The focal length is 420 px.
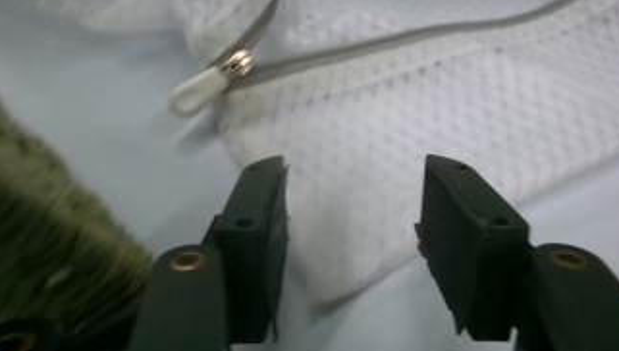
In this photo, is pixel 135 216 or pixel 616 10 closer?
pixel 135 216

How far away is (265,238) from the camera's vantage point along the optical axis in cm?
7.5

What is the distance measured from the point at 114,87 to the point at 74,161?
3.2 centimetres

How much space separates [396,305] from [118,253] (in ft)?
0.260

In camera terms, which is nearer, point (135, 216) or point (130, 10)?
point (135, 216)

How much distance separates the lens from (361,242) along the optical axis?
5.11 inches

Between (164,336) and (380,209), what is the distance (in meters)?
0.082

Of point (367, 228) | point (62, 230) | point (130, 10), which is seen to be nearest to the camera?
point (62, 230)

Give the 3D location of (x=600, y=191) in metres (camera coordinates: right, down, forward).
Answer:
(0.105, 0.006, 0.148)

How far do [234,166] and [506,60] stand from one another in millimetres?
114

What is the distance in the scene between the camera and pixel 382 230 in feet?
0.402

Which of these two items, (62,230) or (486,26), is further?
(486,26)

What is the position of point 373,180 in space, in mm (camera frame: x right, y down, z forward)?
(20, 1, 130)

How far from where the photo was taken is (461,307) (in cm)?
7.4

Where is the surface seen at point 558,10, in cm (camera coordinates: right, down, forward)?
(10.9, -7.2, 17.8)

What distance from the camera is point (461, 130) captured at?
0.144m

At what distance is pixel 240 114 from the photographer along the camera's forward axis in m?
0.131

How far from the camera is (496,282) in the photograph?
6.9cm

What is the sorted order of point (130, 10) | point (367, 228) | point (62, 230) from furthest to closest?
1. point (130, 10)
2. point (367, 228)
3. point (62, 230)

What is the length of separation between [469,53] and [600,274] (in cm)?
12.1

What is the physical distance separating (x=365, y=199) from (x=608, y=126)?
101 millimetres

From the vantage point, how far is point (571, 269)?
63 millimetres

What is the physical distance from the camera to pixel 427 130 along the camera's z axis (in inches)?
5.51
